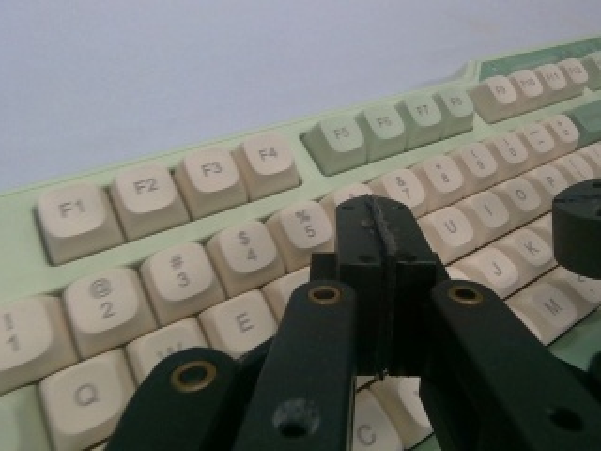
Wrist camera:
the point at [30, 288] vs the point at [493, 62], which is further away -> The point at [493, 62].
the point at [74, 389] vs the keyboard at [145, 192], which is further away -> The keyboard at [145, 192].
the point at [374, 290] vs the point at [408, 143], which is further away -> The point at [408, 143].
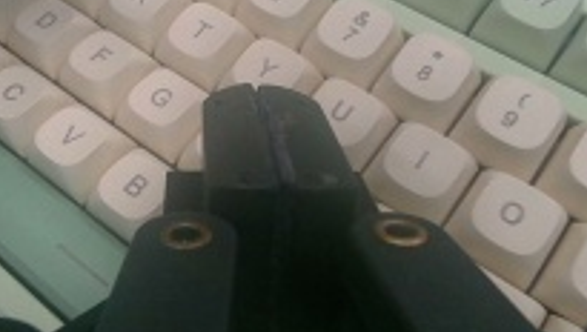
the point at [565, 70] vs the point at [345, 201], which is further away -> The point at [565, 70].
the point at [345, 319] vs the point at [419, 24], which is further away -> The point at [419, 24].
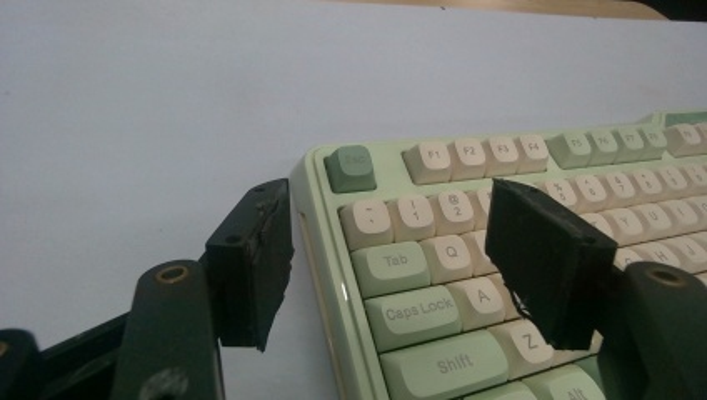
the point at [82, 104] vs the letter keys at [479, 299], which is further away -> The point at [82, 104].
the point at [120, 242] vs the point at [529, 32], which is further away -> The point at [529, 32].
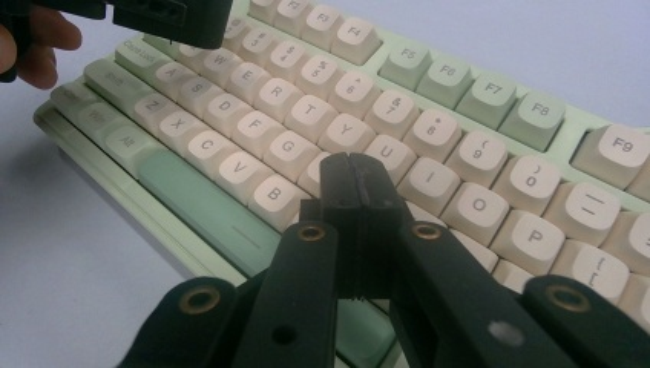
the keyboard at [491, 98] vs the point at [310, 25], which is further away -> The point at [310, 25].
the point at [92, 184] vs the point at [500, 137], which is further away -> The point at [92, 184].
